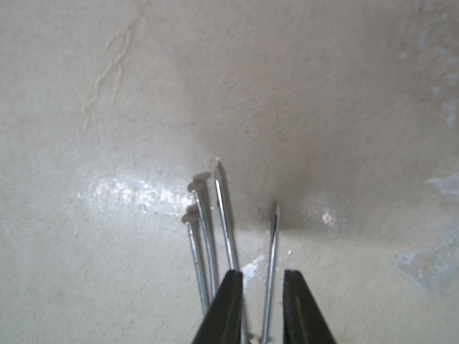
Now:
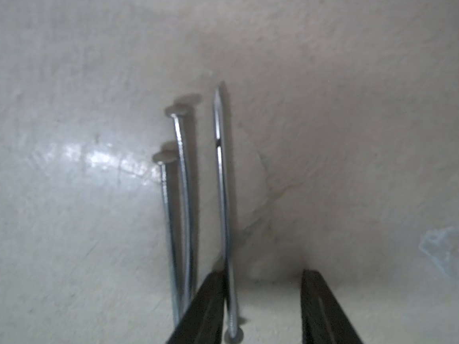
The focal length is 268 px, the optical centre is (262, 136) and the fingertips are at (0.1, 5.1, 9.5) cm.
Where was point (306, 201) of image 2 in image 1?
[296, 238]
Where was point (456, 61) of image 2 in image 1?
[394, 128]
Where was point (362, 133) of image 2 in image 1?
[331, 186]
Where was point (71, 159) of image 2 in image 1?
[128, 223]
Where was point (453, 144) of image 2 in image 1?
[404, 186]
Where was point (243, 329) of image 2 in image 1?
out of view
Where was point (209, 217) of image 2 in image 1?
[225, 256]
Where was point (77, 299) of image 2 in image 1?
[136, 323]
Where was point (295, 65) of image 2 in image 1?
[274, 146]
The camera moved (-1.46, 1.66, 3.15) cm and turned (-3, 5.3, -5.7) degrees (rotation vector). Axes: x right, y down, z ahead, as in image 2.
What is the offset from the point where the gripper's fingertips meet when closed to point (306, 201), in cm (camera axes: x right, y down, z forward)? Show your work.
In image 1: (296, 238)
Lens distortion: small
Without the rotation = (296, 238) rotated by (3, -5.3, 5.7) degrees = (261, 223)
Disparity in x = 261 - 306 = -45 px
Pixels from centre = 261 - 262 = -1 px
Depth = (focal length * move right - pixels from centre * move ahead) / disparity = (268 * (-1.46) - (-1) * 3.15) / (-45) = (-391.28 - (-3.15)) / (-45) = -388.13 / (-45) = 8.6 cm
Right of the camera ≈ 1.4 cm
Down from the camera ≈ 1.9 cm
Offset = (right, down, depth) - fingertips = (1.4, 1.9, 8.6) - (0.1, 5.1, 9.5) = (1.3, -3.2, -0.9) cm
Between the fingers? no
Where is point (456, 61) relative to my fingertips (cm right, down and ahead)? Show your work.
In image 1: (394, 128)
Lens distortion: small
Without the rotation = (394, 128) rotated by (3, -5.3, 5.7) degrees = (365, 126)
Disparity in x = 365 - 456 = -91 px
Pixels from centre = 365 - 262 = 103 px
Depth = (focal length * move right - pixels from centre * move ahead) / disparity = (268 * (-1.46) - 103 * 3.15) / (-91) = (-391.28 - 324.45) / (-91) = -715.73 / (-91) = 7.9 cm
Right of the camera = (x - centre x) * depth / focal length = (456 - 262) * 7.9 / 268 = 5.7 cm
Down from the camera = (y - centre y) * depth / focal length = (61 - 136) * 7.9 / 268 = -2.2 cm
Offset = (right, down, depth) - fingertips = (5.7, -2.2, 7.9) - (0.1, 5.1, 9.5) = (5.6, -7.3, -1.6) cm
Between the fingers? no
